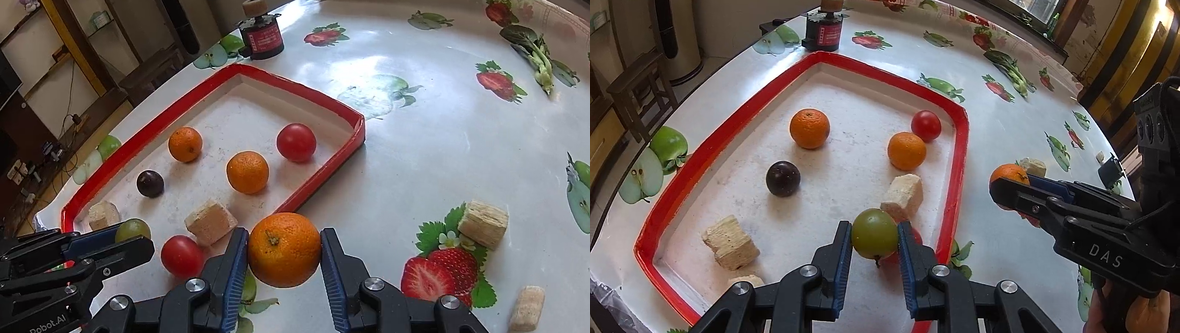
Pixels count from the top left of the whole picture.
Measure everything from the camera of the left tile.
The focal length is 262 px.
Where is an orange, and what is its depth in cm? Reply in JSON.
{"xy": [284, 250], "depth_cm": 10.4}
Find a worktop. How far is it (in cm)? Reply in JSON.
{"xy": [424, 138], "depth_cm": 21.0}
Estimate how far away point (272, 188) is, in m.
0.217
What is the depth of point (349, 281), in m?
0.078
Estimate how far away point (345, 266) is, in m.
0.087
